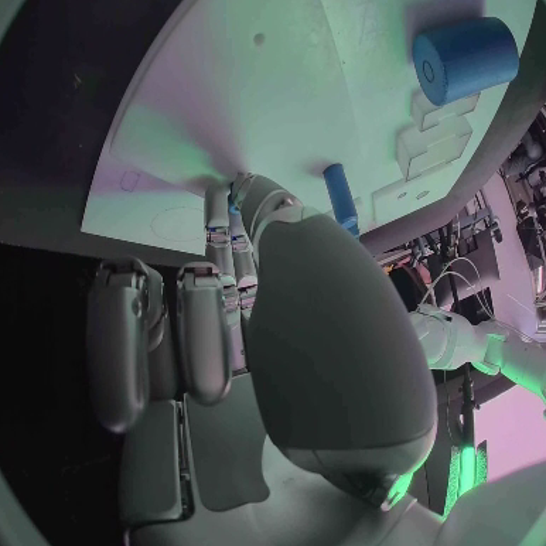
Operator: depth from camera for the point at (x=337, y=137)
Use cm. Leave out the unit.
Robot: 10.8
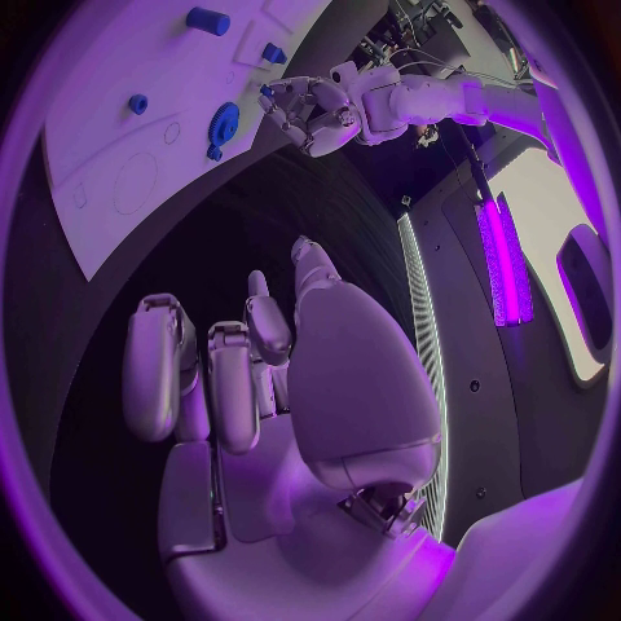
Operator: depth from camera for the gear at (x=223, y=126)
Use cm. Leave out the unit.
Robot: 18.9
